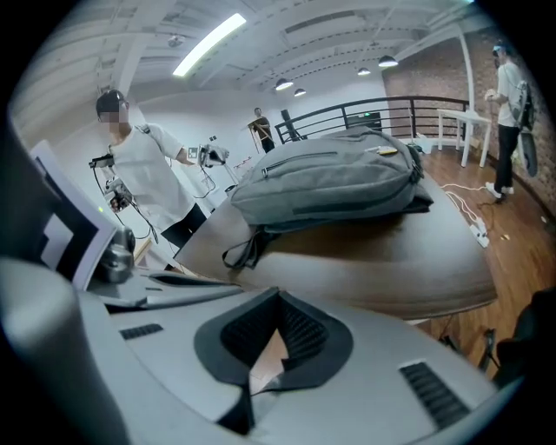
> Could you check which is nearer to the camera, pixel (358,296) or pixel (240,167)?
pixel (358,296)
> Taking depth into account, what's the distance between pixel (303,165) and pixel (231,146)?
3539 mm
> What's the distance between pixel (358,296) and pixel (179,118)?
3557 mm
